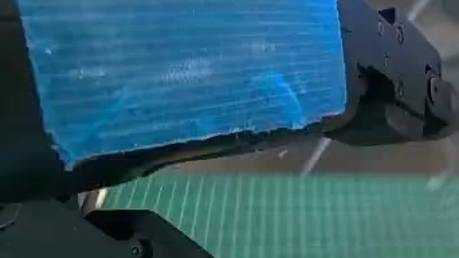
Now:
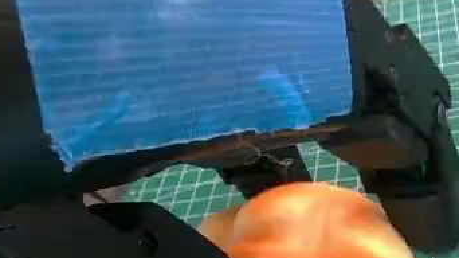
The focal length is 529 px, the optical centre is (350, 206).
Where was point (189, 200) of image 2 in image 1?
out of view
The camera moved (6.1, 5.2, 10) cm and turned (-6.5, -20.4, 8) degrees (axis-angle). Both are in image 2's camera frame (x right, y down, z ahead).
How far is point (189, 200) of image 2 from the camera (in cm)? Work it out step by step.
In image 1: out of view, so can't triangulate
Depth ≈ 24.1 cm
